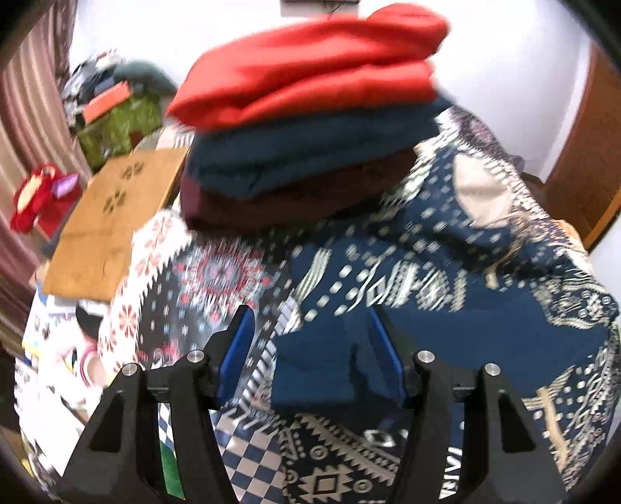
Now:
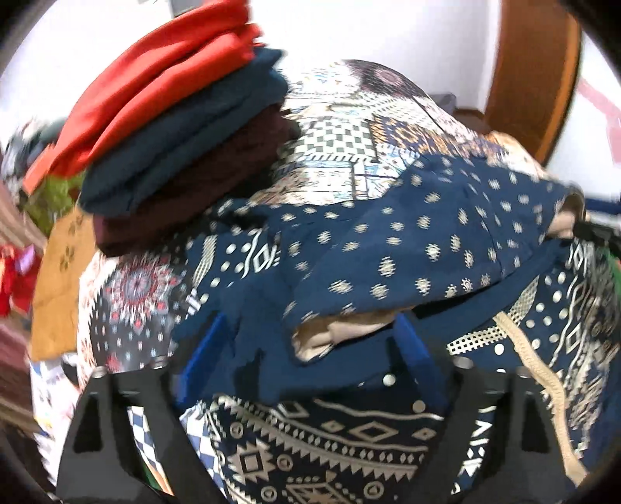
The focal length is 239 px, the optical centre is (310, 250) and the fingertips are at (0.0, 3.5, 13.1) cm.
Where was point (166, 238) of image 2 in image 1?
[263, 231]
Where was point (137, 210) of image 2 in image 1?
[256, 198]
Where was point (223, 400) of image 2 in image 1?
[307, 420]
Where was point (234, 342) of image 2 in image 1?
[352, 371]
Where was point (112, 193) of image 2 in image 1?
[238, 169]
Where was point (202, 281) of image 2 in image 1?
[309, 296]
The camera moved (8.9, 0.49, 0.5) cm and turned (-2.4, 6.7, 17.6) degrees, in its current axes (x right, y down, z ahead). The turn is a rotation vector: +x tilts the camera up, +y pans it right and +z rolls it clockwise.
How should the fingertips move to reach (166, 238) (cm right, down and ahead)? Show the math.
Match in image 1: (263, 231)
Lens distortion: too large to triangulate
Depth ≈ 26.1 cm
Right of the camera ≈ -18.2 cm
Down from the camera ≈ -1.5 cm
Offset = (right, down, depth) − fingertips = (-18.2, -1.5, 26.1) − (0.0, 3.5, 13.1) = (-18.2, -5.0, 13.0) cm
Between the fingers? no
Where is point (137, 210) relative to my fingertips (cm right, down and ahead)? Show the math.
Match in image 1: (256, 198)
Lens distortion: too large to triangulate
Depth ≈ 19.7 cm
Right of the camera ≈ -18.0 cm
Down from the camera ≈ -4.1 cm
Offset = (right, down, depth) − fingertips = (-18.0, -4.1, 19.7) − (0.0, 3.5, 13.1) = (-18.0, -7.6, 6.6) cm
Between the fingers? no
